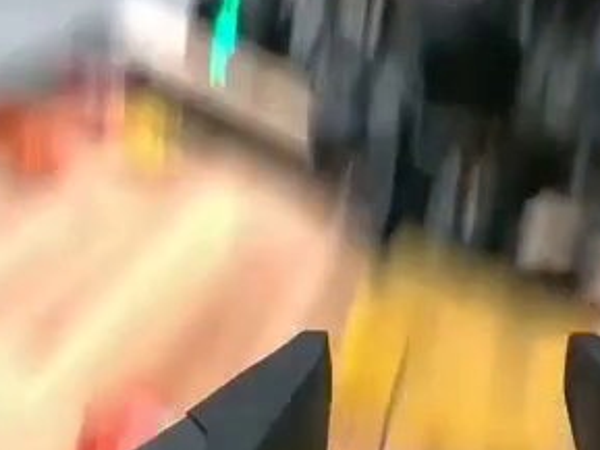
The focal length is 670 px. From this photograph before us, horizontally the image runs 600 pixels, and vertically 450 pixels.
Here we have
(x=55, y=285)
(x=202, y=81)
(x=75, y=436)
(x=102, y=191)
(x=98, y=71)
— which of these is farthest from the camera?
(x=202, y=81)

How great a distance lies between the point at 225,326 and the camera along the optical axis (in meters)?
0.541

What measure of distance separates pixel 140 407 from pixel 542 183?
11.67 inches

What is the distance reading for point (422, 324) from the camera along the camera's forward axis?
53.9 cm

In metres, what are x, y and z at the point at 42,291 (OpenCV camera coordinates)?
(-0.182, 0.049, 0.511)

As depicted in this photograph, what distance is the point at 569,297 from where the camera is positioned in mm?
720

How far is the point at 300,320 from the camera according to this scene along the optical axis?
1.885 feet

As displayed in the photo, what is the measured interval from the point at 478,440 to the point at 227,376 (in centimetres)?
19.4

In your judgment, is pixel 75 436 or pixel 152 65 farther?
pixel 152 65

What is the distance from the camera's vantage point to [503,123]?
0.353 m

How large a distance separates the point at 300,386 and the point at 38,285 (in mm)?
472

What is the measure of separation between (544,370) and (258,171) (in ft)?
1.185

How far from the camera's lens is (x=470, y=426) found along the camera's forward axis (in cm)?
48.9

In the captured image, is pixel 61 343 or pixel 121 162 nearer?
pixel 61 343

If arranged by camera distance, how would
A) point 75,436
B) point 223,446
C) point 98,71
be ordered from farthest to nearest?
1. point 98,71
2. point 75,436
3. point 223,446

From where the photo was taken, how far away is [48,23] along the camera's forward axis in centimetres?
274.0

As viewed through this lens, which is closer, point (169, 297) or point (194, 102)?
point (169, 297)

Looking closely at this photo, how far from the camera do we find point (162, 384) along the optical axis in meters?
0.479

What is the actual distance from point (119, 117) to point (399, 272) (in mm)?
333

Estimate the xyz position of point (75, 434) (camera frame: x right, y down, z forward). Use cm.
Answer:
(-13.6, 13.0, 43.1)

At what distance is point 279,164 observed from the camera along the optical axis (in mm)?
736

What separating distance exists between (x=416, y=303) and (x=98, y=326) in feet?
0.804

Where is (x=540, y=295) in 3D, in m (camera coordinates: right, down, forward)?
(0.263, 0.077, 0.705)
